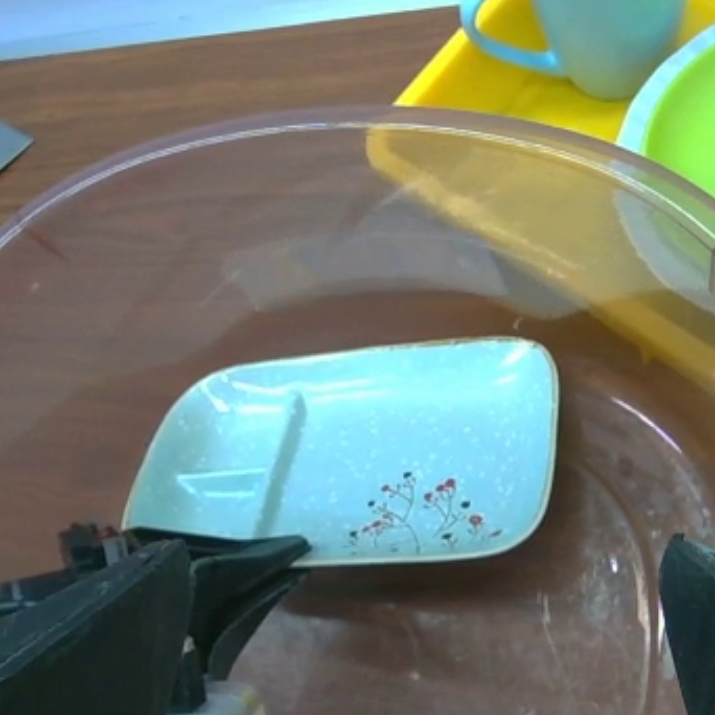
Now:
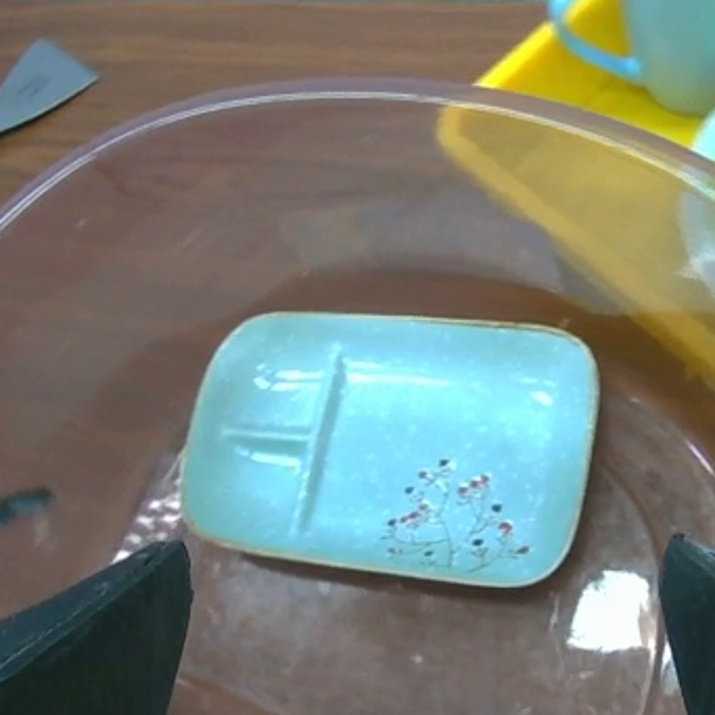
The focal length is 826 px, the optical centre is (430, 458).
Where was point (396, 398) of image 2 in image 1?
[362, 419]
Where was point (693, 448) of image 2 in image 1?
[659, 430]
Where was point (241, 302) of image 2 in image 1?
[195, 346]
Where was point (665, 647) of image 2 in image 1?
[660, 630]
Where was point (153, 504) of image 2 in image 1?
hidden
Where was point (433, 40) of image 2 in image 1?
[357, 60]
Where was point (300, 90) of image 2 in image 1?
[218, 132]
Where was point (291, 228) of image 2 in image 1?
[234, 267]
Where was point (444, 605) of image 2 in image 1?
[435, 619]
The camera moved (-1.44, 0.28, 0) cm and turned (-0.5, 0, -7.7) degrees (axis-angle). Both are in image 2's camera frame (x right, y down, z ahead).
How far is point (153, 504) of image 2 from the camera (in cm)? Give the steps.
Match in image 1: hidden, so can't triangulate
Depth by eye ≈ 47.9 cm
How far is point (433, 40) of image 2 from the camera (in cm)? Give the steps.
Match in image 1: (357, 60)
Lens distortion: small
With the camera's turn undone = (357, 60) rotated by (0.5, 0, 7.7) degrees = (411, 45)
Shift in x = 411 − 433 = -22 px
Pixels from centre = 411 − 430 = -19 px
Depth = (focal length × move right − pixels from centre × move ahead) / shift = (826 × (-1.44) − (-19) × 0) / (-22) = (-1189.44 − 0) / (-22) = -1189.44 / (-22) = 54.1 cm
